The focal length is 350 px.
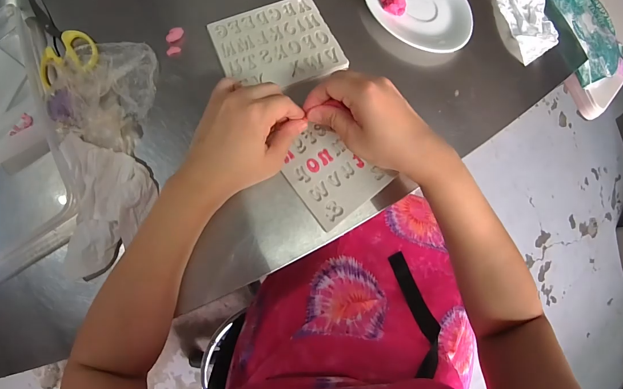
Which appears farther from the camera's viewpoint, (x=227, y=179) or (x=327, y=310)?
(x=327, y=310)

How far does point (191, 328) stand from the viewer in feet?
3.338

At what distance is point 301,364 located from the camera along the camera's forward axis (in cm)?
34.2

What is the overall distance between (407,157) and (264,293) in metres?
0.295

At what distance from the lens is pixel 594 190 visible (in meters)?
1.380

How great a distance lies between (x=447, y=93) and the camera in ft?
1.243

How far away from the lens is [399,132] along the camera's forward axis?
0.266m

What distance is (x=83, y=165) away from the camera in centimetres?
28.2

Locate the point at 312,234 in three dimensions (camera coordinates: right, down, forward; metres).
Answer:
(0.001, 0.038, 0.333)

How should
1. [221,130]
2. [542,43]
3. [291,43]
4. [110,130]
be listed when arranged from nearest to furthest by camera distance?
[221,130], [110,130], [291,43], [542,43]

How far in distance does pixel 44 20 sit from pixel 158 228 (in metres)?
0.333

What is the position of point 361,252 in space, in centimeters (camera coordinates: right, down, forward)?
(7.4, 8.7, 51.8)

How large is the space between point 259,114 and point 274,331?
0.282 metres

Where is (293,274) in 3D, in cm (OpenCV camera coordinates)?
(-2.2, 10.8, 46.5)

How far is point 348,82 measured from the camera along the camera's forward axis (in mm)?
275

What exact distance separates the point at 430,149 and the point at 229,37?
0.780 ft

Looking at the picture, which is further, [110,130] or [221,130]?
[110,130]

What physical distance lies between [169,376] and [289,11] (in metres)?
1.134

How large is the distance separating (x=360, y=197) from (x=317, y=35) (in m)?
0.181

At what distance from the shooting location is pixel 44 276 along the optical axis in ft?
0.943

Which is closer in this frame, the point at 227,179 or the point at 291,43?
the point at 227,179

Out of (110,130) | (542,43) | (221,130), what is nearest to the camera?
(221,130)

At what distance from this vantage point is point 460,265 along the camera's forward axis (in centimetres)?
29.4
